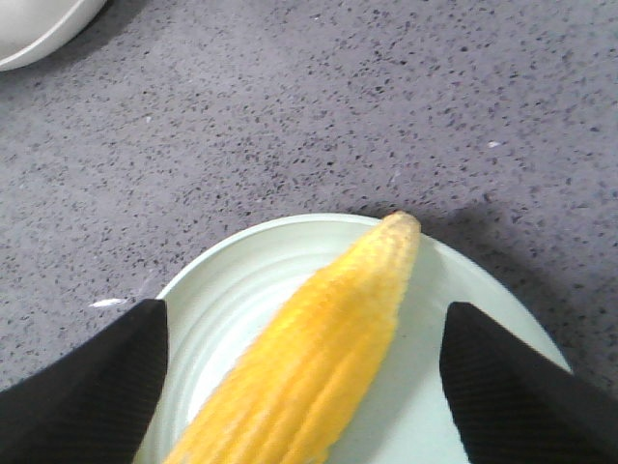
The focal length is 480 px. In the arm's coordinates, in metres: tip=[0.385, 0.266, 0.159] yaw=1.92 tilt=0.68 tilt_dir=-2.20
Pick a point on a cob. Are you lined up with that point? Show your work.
Cob: at (284, 405)
Where the gripper would land if lowered vertically: (349, 330)
Error right in the picture ≈ -0.022 m
Error up in the picture ≈ -0.024 m
Picture right, in the arm's axes = (cos(yaw), sin(yaw)) = (cos(1.92), sin(1.92)) = (-0.342, 0.940)
Picture up, in the arm's axes = (-sin(yaw), cos(yaw)) = (-0.940, -0.342)
Move = error right * picture right + error up * picture up = -0.022 * (-0.342, 0.940) + (-0.024) * (-0.940, -0.342) = (0.030, -0.012) m
New position = tip + move = (0.385, 0.266) + (0.030, -0.012) = (0.415, 0.254) m
Distance to move = sqrt(0.030^2 + (-0.012)^2) = 0.032 m
Lined up (within 0.02 m)? 0.032 >= 0.02, so no
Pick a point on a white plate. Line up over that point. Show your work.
White plate: at (224, 297)
Where the gripper would land if lowered vertically: (349, 330)
Error right in the picture ≈ -0.064 m
Error up in the picture ≈ 0.011 m
Picture right, in the arm's axes = (cos(yaw), sin(yaw)) = (cos(1.92), sin(1.92)) = (-0.342, 0.940)
Picture up, in the arm's axes = (-sin(yaw), cos(yaw)) = (-0.940, -0.342)
Move = error right * picture right + error up * picture up = -0.064 * (-0.342, 0.940) + 0.011 * (-0.940, -0.342) = (0.012, -0.064) m
New position = tip + move = (0.385, 0.266) + (0.012, -0.064) = (0.397, 0.202) m
Distance to move = sqrt(0.012^2 + (-0.064)^2) = 0.065 m
Lined up before the move (within 0.02 m)? 0.065 >= 0.02, so no
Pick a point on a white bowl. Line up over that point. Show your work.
White bowl: at (35, 26)
Where the gripper would land if lowered vertically: (349, 330)
Error right in the picture ≈ -0.224 m
Error up in the picture ≈ 0.180 m
Picture right, in the arm's axes = (cos(yaw), sin(yaw)) = (cos(1.92), sin(1.92)) = (-0.342, 0.940)
Picture up, in the arm's axes = (-sin(yaw), cos(yaw)) = (-0.940, -0.342)
Move = error right * picture right + error up * picture up = -0.224 * (-0.342, 0.940) + 0.180 * (-0.940, -0.342) = (-0.093, -0.272) m
New position = tip + move = (0.385, 0.266) + (-0.093, -0.272) = (0.292, -0.006) m
Distance to move = sqrt((-0.093)^2 + (-0.272)^2) = 0.287 m
Lined up before the move (within 0.02 m)? 0.287 >= 0.02, so no
